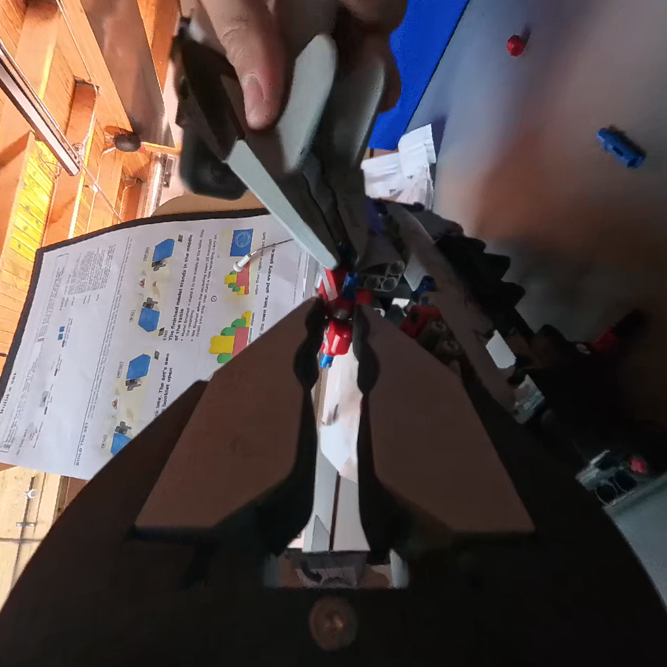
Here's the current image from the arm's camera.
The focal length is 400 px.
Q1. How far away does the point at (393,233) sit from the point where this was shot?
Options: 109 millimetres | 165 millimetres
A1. 165 millimetres

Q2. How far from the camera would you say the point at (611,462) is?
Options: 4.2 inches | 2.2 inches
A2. 4.2 inches

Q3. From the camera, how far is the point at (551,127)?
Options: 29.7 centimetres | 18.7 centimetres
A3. 18.7 centimetres

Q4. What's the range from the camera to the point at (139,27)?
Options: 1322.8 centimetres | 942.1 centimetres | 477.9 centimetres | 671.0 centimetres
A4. 477.9 centimetres

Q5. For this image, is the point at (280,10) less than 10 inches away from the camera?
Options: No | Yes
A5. Yes

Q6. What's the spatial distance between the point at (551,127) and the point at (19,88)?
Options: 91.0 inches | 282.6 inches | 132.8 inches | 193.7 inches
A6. 193.7 inches

